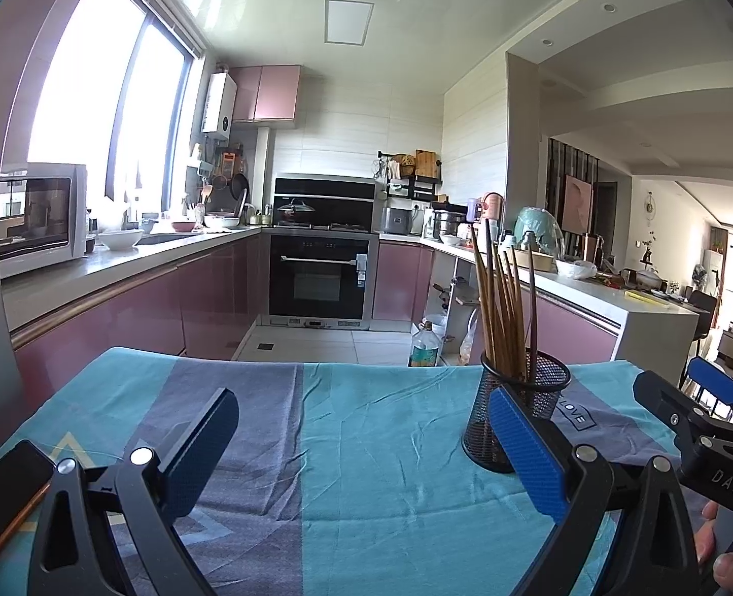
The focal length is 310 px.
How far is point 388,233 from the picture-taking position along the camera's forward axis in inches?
95.68

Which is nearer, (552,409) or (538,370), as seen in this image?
(552,409)

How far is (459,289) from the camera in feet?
5.93

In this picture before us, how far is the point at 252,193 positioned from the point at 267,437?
105.20 inches

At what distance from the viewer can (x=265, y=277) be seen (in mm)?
2293

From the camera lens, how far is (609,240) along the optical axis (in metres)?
3.31

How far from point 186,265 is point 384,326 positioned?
179.2 cm

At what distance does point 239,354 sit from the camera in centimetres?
186.3

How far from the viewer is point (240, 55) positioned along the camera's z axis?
1.80 metres

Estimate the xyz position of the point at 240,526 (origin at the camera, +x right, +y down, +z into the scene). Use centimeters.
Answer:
(-8.5, 15.6, 15.8)

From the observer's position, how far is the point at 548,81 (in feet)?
5.93

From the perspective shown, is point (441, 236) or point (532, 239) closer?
point (532, 239)

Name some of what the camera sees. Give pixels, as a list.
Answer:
- dark phone [2, 501]

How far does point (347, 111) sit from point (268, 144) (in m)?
0.78

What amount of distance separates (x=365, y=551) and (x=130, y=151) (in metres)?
2.02

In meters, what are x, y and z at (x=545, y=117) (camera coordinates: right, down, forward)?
(1.870, -1.882, 2.453)

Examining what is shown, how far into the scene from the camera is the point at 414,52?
1.80 metres

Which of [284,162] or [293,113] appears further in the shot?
[284,162]
